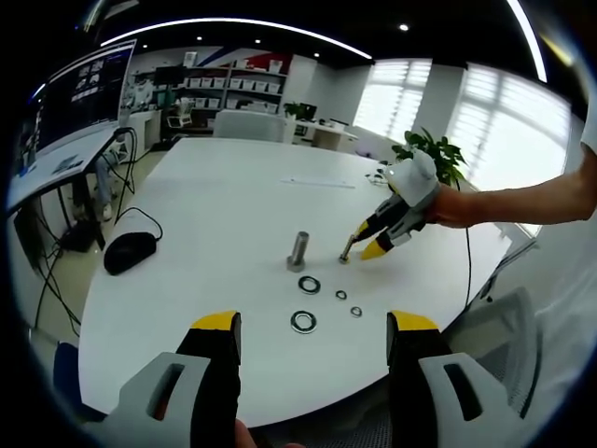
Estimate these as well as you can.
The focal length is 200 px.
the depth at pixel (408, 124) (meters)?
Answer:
2.778 meters
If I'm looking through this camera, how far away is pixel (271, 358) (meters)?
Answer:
0.196 meters
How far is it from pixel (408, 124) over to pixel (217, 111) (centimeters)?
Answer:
431.2 centimeters
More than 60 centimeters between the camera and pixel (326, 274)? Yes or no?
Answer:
no
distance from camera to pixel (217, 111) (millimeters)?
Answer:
3929 millimeters
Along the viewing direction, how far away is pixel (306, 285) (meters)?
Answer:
0.307 meters
